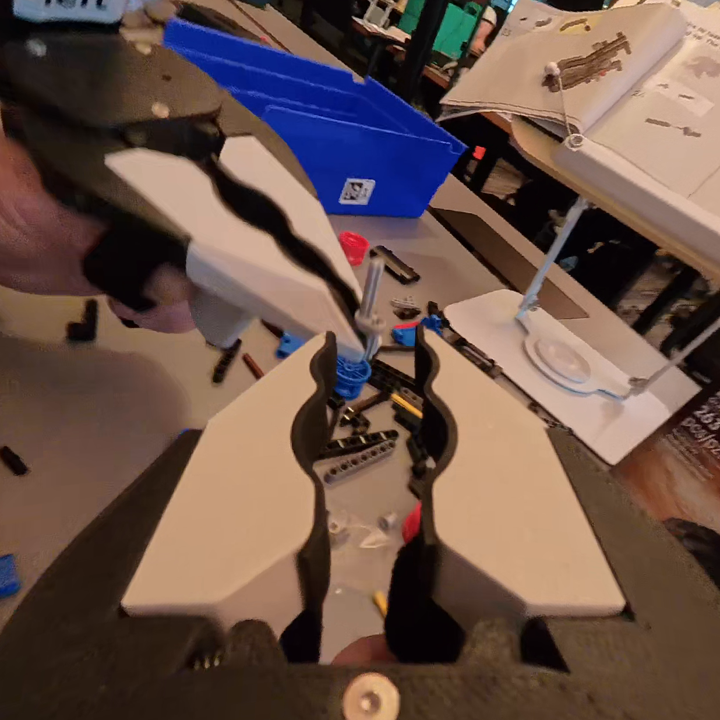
- distance camera the spot at (303, 70)
Answer in cm.
= 61.9
- The spot at (282, 229) vs the spot at (670, 512): is the first one nearer the camera?
= yes
- How far from the camera would you say the spot at (618, 570) is (cm)?
= 6.5
- How far is the spot at (80, 357) from where the picture was taken (cm)?
= 27.3
- Need depth of the spot at (492, 46) from the camera. Answer in cm.
= 48.2
